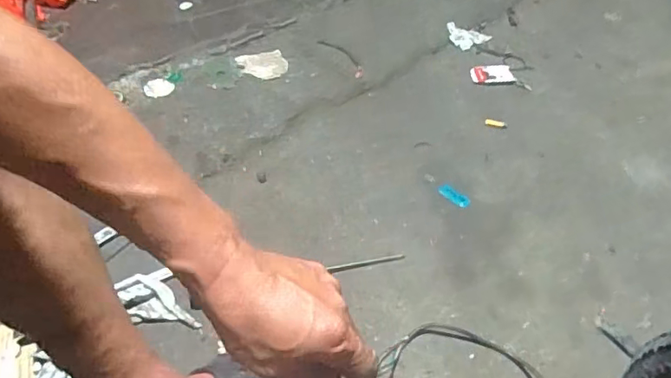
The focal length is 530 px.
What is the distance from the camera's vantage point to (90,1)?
3.743 ft

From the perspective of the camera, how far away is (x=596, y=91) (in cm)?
102.0

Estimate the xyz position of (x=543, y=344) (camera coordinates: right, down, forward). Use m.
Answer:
(0.271, 0.203, 0.688)

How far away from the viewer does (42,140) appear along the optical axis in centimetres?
27.0

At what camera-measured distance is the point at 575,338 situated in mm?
689

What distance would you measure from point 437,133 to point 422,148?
41mm

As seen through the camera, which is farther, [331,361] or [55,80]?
[331,361]

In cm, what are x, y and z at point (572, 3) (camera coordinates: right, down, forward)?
(53.9, -42.1, 120.1)

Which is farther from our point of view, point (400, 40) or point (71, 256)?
point (400, 40)

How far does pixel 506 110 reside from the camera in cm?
96.3

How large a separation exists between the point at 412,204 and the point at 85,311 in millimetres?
522

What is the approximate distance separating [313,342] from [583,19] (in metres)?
1.128

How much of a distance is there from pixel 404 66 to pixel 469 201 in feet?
1.061

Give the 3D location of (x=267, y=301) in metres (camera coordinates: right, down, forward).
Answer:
(-0.040, 0.065, 0.308)

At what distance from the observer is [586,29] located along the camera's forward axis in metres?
1.144

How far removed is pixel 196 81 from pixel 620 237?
752 millimetres

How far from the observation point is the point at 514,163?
0.879 m

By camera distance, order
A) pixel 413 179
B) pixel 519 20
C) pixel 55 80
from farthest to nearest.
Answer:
pixel 519 20
pixel 413 179
pixel 55 80

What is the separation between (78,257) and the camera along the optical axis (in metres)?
0.456

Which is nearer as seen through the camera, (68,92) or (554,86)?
(68,92)

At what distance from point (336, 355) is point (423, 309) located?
0.423 meters

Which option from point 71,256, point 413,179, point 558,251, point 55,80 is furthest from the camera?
point 413,179

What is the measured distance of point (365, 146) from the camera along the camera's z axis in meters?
0.921
